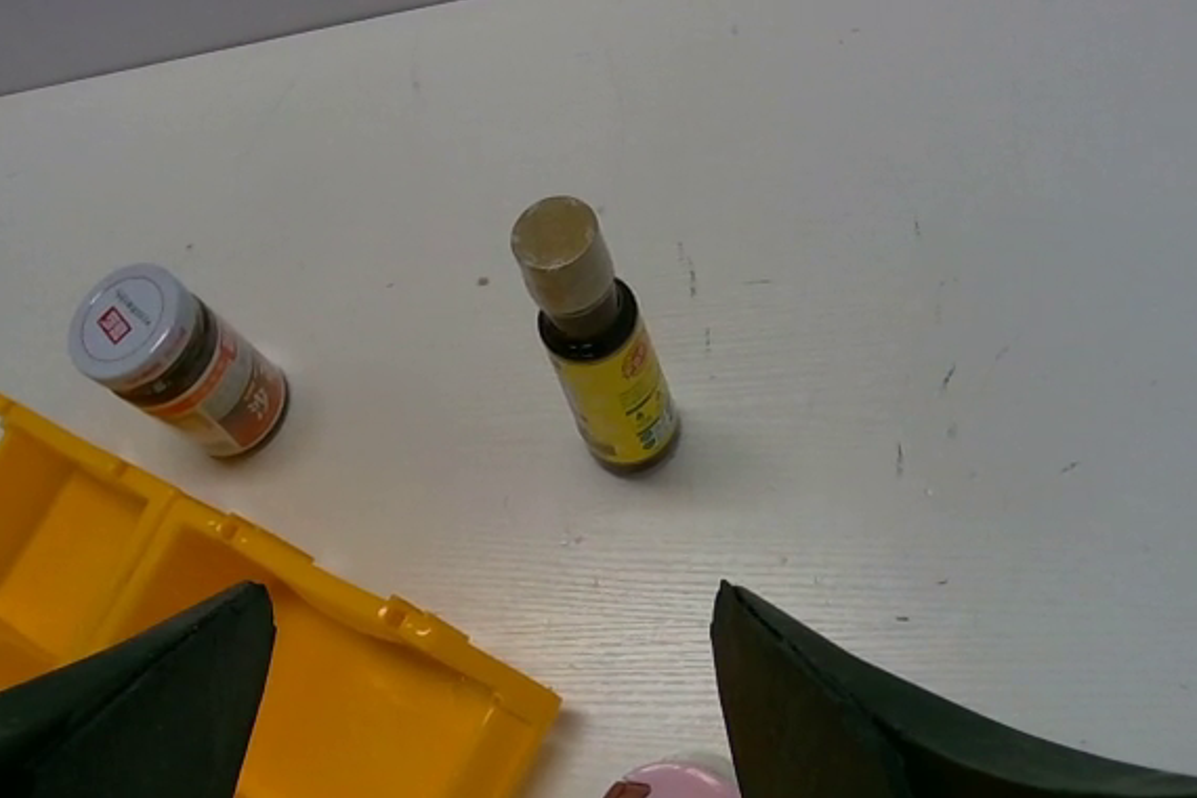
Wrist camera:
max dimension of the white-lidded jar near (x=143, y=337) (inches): 4
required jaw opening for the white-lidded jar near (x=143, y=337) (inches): 2
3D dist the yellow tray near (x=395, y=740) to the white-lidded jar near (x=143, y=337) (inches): 8
